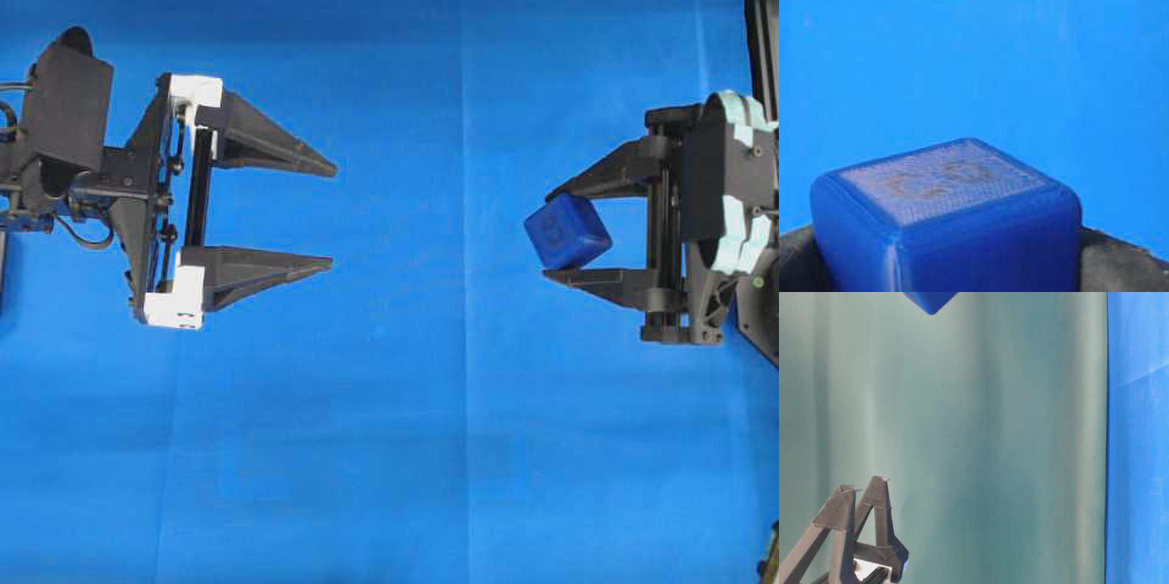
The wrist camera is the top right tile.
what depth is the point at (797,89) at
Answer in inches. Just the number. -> 17.5
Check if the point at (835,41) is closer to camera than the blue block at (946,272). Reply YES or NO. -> NO.
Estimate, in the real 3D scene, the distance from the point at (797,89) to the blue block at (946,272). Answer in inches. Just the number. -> 13.7
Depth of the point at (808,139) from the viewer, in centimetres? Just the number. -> 43.4
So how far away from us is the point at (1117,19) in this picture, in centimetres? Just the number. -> 49.5
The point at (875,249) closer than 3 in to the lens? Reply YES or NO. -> NO.
